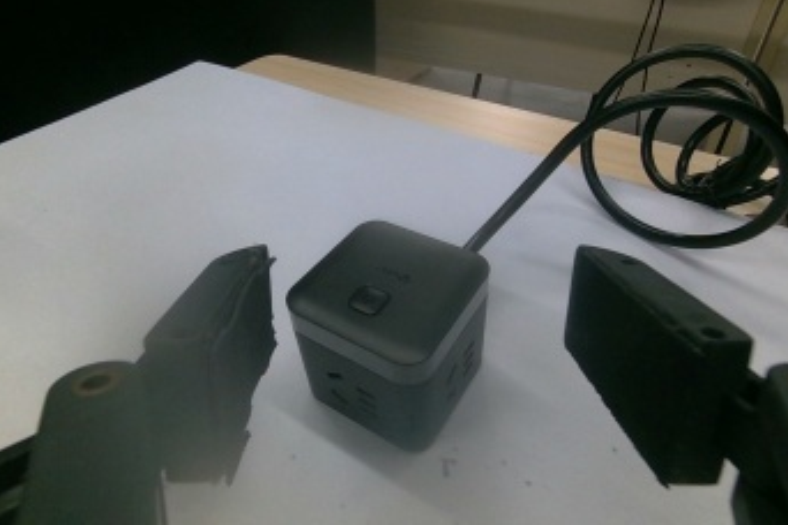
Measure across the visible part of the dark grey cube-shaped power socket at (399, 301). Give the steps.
Physical size ≈ 7.7 cm
Edge pixels: (338, 409), (434, 241)
Size in the image = √((434 − 338)² + (409 − 241)²) = 193 px
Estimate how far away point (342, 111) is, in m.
0.421
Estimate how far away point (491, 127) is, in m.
0.420
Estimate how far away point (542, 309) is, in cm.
24.1
